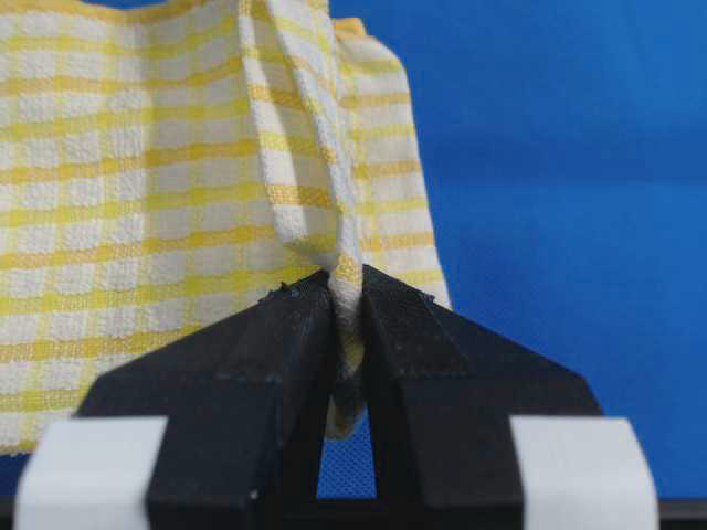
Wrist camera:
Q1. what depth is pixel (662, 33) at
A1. About 262 millimetres

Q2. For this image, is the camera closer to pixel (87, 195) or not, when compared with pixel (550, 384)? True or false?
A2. False

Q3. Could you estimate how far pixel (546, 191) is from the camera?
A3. About 237 millimetres

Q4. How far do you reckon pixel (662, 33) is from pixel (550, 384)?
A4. About 218 millimetres

